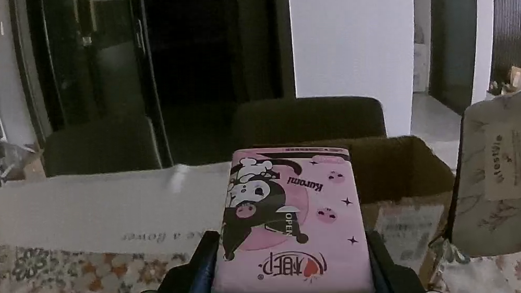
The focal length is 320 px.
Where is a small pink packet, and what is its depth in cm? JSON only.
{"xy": [292, 245], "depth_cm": 10.3}
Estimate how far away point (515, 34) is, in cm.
211.2
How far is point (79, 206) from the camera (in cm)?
59.6
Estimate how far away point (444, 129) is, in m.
2.65
